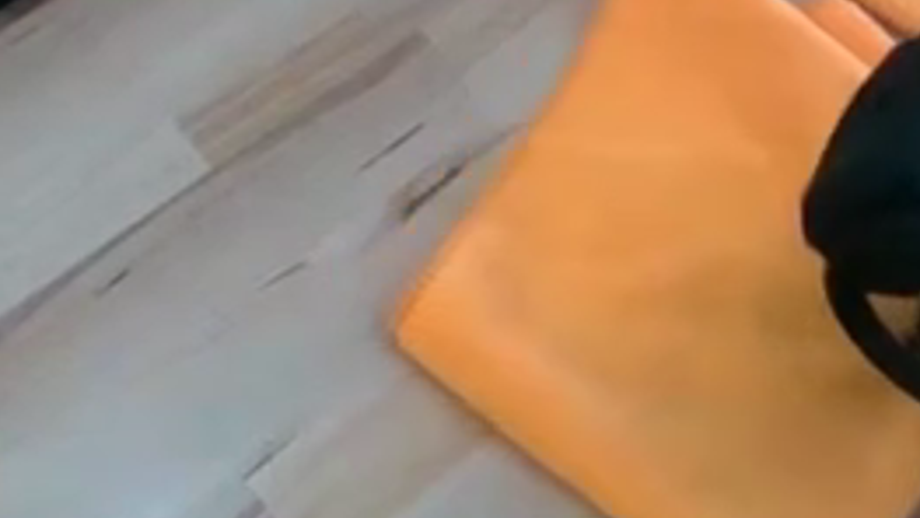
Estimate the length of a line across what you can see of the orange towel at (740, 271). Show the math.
Actual size ≈ 17.5 cm
Edges: (599, 504), (863, 70)
Size in pixels = √((863 - 599)² + (504 - 70)²) = 508 px
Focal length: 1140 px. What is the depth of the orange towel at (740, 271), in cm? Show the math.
Depth = focal length × actual size / size in pixels = 1140 × 17.5 / 508 = 39.3 cm
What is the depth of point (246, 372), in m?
0.38
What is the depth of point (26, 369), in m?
0.37
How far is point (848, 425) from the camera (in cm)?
37.3
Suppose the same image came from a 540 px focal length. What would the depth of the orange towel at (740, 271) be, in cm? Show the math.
Depth = focal length × actual size / size in pixels = 540 × 17.5 / 508 = 18.6 cm
